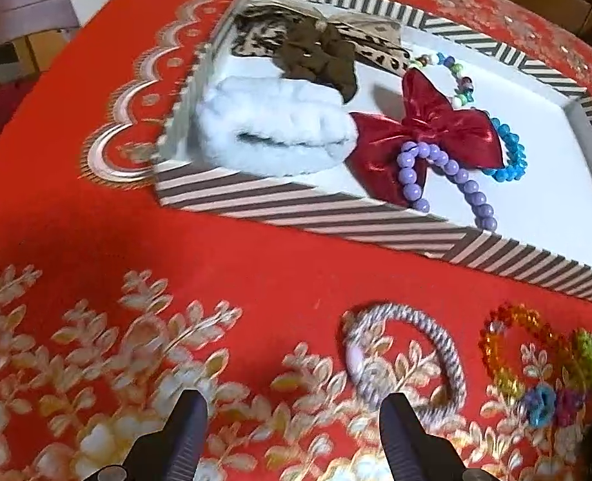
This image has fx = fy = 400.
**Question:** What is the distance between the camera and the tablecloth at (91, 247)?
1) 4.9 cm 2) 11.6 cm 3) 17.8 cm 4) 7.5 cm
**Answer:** 3)

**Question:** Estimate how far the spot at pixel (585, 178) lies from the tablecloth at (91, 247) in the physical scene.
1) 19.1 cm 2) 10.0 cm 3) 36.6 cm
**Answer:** 3)

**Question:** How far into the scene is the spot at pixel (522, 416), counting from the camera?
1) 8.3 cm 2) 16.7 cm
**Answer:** 2)

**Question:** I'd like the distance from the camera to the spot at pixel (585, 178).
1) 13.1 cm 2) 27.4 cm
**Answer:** 2)

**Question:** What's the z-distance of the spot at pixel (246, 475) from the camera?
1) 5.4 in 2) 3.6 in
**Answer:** 1)

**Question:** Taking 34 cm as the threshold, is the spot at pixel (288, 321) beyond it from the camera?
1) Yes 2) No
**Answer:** 2)

